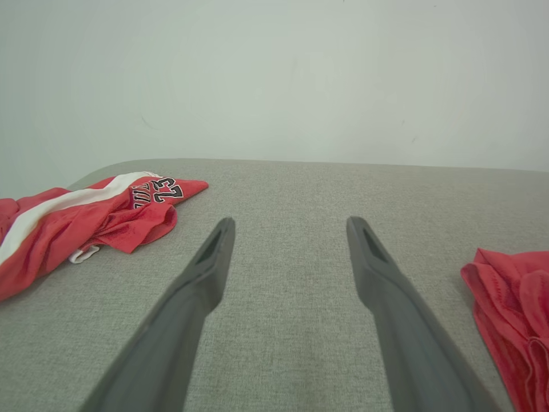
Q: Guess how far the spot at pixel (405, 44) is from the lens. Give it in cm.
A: 50.4 cm
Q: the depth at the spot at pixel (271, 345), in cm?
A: 18.2 cm
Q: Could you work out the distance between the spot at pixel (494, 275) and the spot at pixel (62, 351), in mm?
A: 312 mm
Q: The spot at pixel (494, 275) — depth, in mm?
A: 191 mm
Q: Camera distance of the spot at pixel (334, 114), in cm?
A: 57.1 cm
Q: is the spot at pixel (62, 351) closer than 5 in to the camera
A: nope
